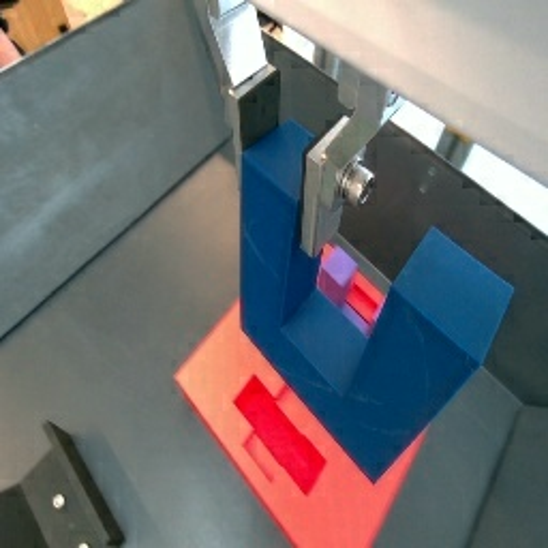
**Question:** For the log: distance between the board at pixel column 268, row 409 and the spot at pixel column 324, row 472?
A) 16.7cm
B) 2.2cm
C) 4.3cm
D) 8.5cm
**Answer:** D) 8.5cm

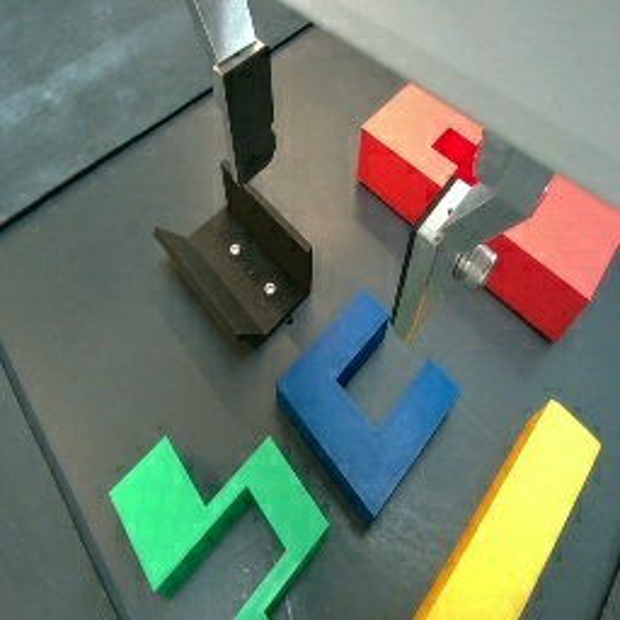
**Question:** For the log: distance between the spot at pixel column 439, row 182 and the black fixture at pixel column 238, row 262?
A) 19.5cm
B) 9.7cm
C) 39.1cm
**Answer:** A) 19.5cm

